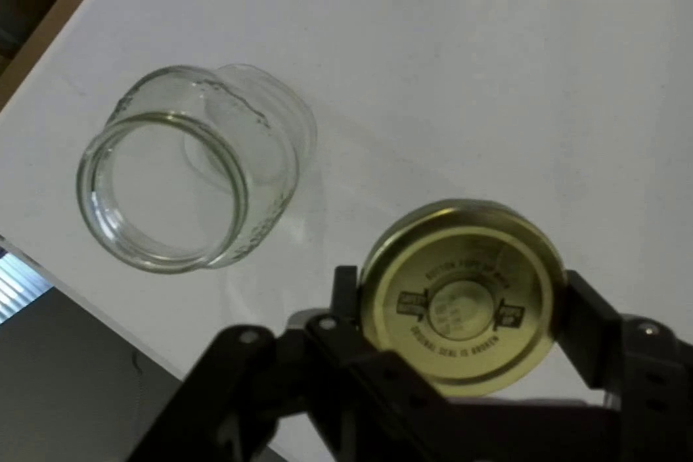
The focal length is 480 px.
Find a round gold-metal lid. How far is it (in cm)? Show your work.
Pixel: (463, 301)
Endpoints: (368, 286), (553, 310)
Size in the image = sqrt((553 - 368)^2 + (310 - 286)^2) = 187 px
Actual size: about 5.6 cm
Depth = focal length * actual size / size in the image = 480 * 5.6 / 187 = 14.4 cm
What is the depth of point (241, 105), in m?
0.189
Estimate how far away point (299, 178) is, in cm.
35.3
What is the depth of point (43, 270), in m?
0.377
